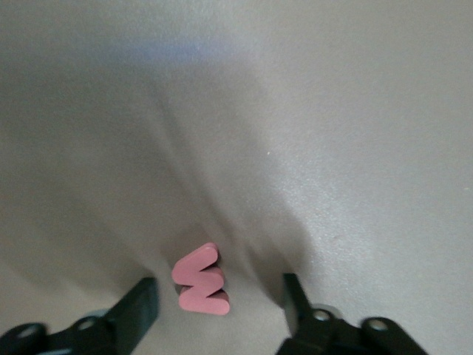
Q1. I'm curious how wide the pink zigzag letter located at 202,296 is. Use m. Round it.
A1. roughly 0.02 m

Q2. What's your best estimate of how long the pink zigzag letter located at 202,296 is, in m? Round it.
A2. roughly 0.03 m

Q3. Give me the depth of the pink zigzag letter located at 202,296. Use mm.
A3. roughly 140 mm

